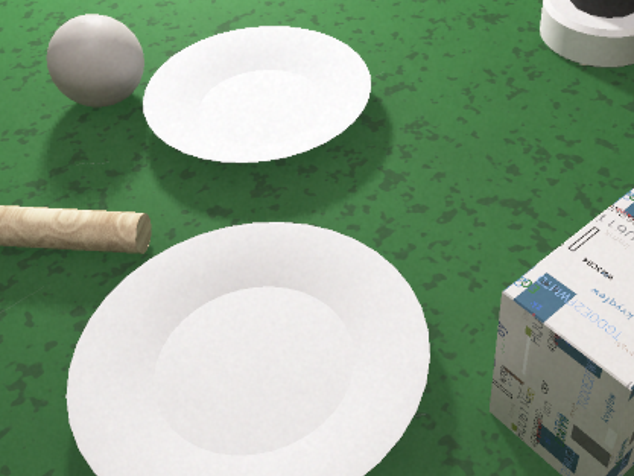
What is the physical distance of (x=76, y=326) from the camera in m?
0.49

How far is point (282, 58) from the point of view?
0.64 m

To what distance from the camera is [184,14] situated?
0.71 metres

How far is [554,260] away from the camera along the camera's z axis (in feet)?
1.19

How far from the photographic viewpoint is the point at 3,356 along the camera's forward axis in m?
0.48

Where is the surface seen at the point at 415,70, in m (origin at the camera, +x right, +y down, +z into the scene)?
(0.077, -0.130, 0.631)

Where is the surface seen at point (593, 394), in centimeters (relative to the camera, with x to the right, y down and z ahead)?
(11.5, 6.5, 33.6)

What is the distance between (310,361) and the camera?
450 millimetres

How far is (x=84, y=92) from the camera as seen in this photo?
1.943 feet

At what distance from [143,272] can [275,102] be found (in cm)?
18.4

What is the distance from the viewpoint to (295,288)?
1.593 feet

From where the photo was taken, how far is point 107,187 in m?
0.57

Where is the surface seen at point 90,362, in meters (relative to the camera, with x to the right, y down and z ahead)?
(-0.117, 0.064, 0.451)
